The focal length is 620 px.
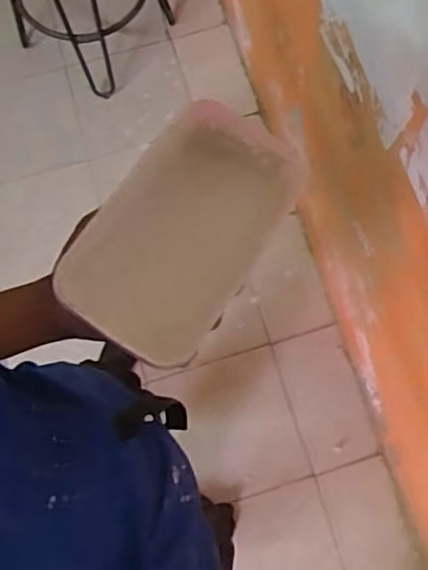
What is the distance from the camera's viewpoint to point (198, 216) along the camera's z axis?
1.525ft

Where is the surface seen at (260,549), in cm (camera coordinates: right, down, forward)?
(9.9, 55.6, 132.0)

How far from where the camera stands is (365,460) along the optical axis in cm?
133.4

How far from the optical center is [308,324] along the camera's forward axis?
143.5 centimetres

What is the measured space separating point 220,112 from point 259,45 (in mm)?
1072

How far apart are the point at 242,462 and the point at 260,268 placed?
442 millimetres

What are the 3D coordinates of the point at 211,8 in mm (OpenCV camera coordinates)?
(-8, -755, 1653)

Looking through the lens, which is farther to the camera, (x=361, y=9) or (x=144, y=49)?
(x=144, y=49)

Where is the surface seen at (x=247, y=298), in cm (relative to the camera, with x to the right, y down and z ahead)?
(7.7, 3.1, 142.3)

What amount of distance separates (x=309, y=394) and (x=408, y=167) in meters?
0.759

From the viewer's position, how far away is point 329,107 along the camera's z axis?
955 millimetres

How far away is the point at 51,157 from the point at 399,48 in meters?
1.140

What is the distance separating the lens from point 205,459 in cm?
138.4

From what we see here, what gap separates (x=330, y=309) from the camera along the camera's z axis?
1434 mm

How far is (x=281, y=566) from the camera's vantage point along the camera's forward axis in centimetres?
130.6

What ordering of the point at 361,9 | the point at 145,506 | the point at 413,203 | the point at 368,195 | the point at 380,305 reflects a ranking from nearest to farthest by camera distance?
the point at 145,506 < the point at 361,9 < the point at 413,203 < the point at 368,195 < the point at 380,305

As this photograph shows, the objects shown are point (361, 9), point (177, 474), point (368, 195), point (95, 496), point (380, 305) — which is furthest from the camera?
point (380, 305)

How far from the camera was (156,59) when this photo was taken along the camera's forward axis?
62.19 inches

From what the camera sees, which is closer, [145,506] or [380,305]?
[145,506]

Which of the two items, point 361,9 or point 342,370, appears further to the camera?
point 342,370

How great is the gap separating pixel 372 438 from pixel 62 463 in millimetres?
1030

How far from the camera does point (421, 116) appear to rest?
2.129 feet

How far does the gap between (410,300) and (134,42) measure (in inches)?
43.90
